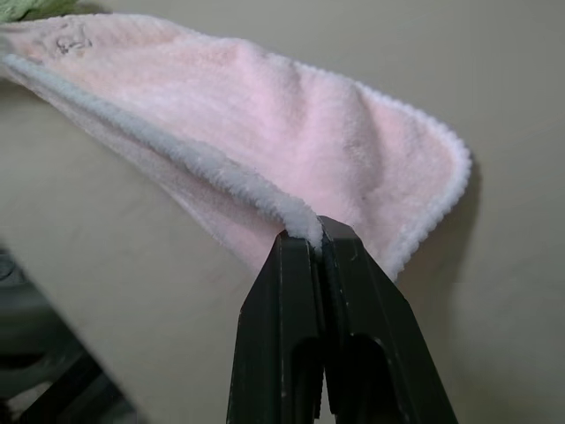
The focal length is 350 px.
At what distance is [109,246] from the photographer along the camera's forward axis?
219 millimetres

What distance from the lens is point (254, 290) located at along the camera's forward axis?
0.226ft

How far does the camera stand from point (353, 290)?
6.4 centimetres

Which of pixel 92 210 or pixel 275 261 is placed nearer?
pixel 275 261

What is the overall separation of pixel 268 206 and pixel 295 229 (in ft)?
0.04

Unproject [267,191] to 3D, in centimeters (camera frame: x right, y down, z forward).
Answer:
(-0.3, -0.5, 9.3)

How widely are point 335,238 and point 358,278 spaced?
11mm

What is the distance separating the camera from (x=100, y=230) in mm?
228

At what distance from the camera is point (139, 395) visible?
166mm

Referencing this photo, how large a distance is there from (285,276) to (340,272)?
0.01 metres

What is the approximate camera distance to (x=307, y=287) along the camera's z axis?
2.53 inches

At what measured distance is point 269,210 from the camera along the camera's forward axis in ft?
0.30

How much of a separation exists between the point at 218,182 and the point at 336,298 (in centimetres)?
5.6

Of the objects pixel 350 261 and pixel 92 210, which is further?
pixel 92 210

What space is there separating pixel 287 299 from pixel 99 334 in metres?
0.17

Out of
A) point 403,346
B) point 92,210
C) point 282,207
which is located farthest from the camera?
point 92,210

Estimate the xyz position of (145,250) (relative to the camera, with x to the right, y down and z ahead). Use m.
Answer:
(-0.081, 0.024, 0.211)

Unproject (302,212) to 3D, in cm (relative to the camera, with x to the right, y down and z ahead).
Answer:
(0.6, 0.0, 8.6)

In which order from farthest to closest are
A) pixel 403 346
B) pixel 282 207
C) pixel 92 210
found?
pixel 92 210, pixel 282 207, pixel 403 346

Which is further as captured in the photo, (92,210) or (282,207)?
(92,210)

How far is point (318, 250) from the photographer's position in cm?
7.7

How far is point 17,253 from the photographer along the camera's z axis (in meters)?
0.23

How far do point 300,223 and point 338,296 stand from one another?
2.3 centimetres
